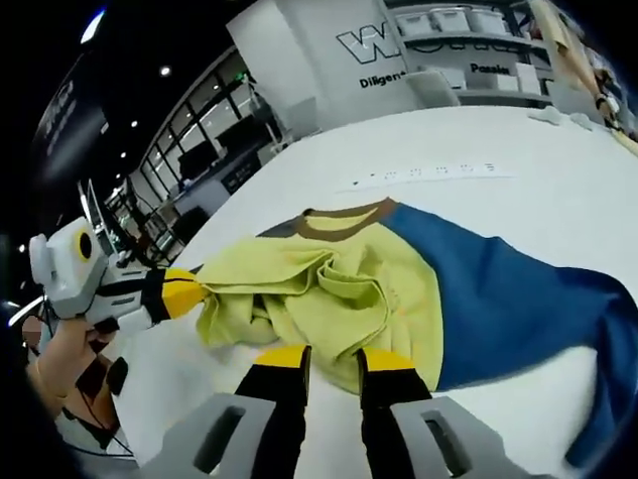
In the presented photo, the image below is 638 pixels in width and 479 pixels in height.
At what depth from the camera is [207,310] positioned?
0.584 ft

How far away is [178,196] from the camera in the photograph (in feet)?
7.348

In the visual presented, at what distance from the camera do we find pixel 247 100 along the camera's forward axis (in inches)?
109.58

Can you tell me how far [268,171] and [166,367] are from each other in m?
0.652

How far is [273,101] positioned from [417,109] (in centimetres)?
158.6

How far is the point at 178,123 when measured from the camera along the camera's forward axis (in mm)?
3278

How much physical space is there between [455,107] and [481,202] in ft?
2.235

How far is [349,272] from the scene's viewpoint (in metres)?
0.171

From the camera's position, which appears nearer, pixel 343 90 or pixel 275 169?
pixel 275 169

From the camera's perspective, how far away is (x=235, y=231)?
1.401ft

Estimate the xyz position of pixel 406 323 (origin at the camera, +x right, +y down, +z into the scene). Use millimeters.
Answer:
(63, 60, 136)

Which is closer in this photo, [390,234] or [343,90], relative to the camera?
[390,234]

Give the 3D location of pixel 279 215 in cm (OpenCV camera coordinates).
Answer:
(-7.2, -4.4, 38.3)

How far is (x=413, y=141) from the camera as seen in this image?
413mm

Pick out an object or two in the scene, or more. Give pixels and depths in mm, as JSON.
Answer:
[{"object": "blue sleeve", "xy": [510, 300], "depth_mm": 104}]

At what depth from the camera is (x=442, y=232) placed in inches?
7.37

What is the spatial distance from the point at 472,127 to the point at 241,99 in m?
3.563

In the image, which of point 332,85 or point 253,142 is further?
point 253,142
